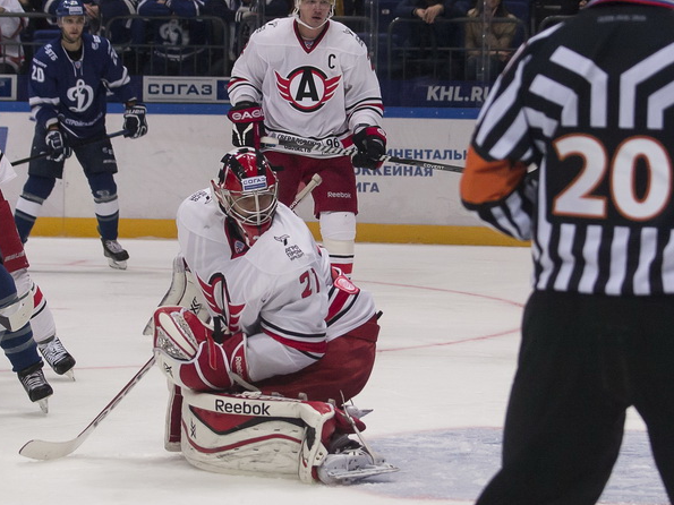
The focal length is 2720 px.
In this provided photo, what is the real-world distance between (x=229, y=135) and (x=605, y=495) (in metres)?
11.8

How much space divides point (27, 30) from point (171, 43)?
1.27 meters

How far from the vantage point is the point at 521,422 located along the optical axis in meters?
3.35

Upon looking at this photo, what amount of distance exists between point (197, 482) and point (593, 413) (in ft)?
10.8

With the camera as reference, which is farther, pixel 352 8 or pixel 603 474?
pixel 352 8

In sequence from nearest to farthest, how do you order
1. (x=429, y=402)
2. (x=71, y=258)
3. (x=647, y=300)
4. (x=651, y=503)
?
(x=647, y=300)
(x=651, y=503)
(x=429, y=402)
(x=71, y=258)

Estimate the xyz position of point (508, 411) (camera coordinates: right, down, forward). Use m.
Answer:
(0.22, 0.20, 3.44)

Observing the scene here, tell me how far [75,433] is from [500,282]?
7324mm

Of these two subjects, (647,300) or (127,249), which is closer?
(647,300)

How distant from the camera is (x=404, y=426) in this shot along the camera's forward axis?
778 centimetres

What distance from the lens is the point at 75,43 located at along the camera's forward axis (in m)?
15.1

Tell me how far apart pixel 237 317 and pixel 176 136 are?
454 inches

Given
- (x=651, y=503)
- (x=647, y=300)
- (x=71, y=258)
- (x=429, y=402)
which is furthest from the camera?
(x=71, y=258)

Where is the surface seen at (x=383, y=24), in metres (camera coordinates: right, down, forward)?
(0.30, -1.49, 17.77)

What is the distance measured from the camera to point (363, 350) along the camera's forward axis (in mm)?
6928

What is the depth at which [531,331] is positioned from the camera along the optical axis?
3.35 m

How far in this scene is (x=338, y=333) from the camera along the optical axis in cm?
690

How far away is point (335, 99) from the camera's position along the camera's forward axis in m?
11.7

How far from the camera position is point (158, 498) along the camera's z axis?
6232mm

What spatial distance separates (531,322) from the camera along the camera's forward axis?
335 cm

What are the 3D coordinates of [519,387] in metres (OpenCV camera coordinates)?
(0.23, 0.17, 3.36)

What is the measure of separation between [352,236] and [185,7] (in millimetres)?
7045

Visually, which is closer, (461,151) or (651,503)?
(651,503)
